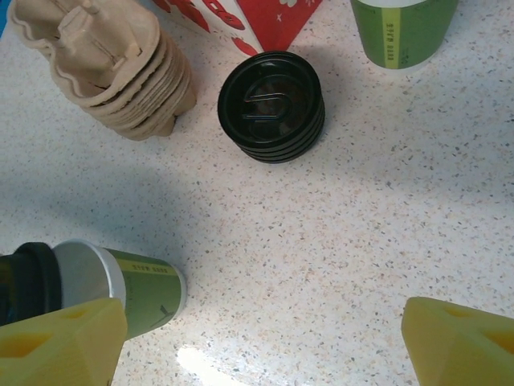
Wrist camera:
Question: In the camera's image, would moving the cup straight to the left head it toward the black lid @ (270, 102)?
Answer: no

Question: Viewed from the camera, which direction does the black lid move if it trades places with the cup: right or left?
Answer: left

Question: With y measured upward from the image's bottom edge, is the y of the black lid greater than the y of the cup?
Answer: yes

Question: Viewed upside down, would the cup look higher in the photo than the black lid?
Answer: yes

